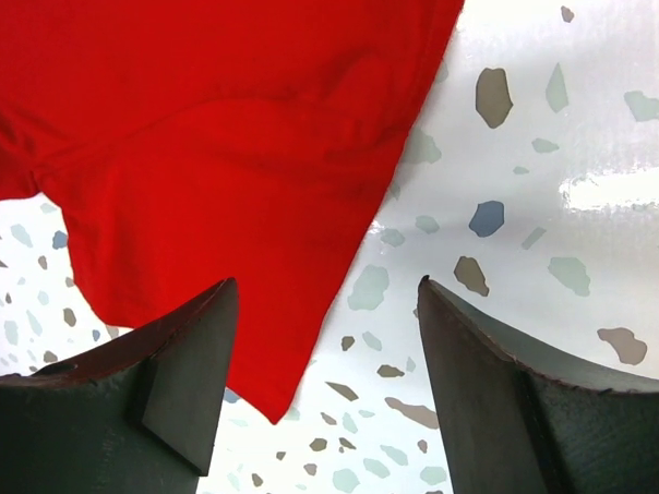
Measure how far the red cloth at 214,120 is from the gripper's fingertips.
9.9 centimeters
